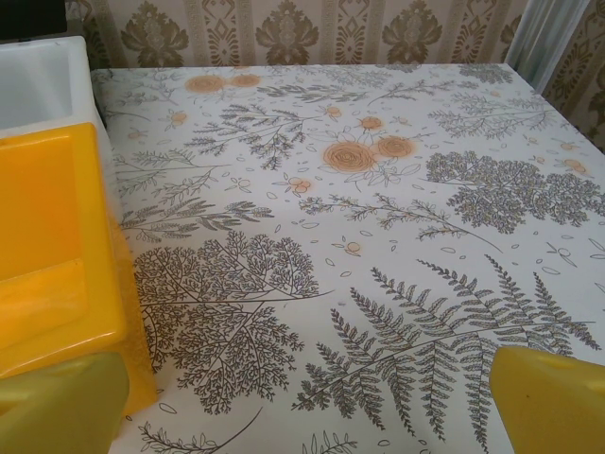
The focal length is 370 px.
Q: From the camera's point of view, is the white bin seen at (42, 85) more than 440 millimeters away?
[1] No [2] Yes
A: [1] No
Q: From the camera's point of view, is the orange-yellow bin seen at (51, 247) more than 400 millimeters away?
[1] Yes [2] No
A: [2] No
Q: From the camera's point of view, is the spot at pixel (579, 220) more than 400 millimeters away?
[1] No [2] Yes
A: [1] No
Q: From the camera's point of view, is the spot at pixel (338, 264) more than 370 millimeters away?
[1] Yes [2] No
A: [2] No
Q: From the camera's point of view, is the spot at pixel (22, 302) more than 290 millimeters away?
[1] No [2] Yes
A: [1] No
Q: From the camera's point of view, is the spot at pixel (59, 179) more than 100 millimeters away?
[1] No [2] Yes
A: [2] Yes
